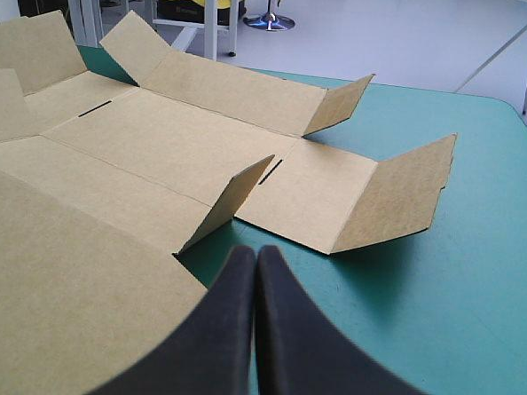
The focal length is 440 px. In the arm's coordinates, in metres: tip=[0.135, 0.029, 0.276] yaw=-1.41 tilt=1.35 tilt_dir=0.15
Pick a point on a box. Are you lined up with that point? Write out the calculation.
Box: at (172, 146)
Going straight down, the gripper lands: below the image
Offset right in the image ≈ -0.088 m
Offset up in the image ≈ 0.373 m
Image right, in the arm's axes = (cos(yaw), sin(yaw)) = (cos(-1.41), sin(-1.41)) = (0.160, -0.987)
Image up, in the arm's axes = (-sin(yaw), cos(yaw)) = (0.987, 0.160)
Move = offset right × image right + offset up × image up = -0.088 × (0.160, -0.987) + 0.373 × (0.987, 0.160) = (0.354, 0.147) m
New position = tip + move = (0.135, 0.029) + (0.354, 0.147) = (0.489, 0.176) m
Distance to move = √(0.354² + 0.147²) = 0.383 m
Lined up (within 0.02 m)? 0.383 ≥ 0.02, so no
